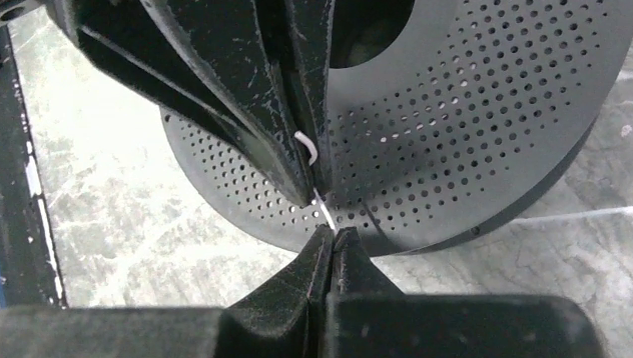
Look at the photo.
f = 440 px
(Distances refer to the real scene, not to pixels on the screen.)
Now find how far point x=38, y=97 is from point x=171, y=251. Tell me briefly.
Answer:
Looks like 198 mm.
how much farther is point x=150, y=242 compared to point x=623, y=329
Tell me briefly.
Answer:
Point x=150, y=242 sits 126 mm further back.
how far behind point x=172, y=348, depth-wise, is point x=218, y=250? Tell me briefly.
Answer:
232 mm, approximately.
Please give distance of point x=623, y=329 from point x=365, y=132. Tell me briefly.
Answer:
approx 133 mm
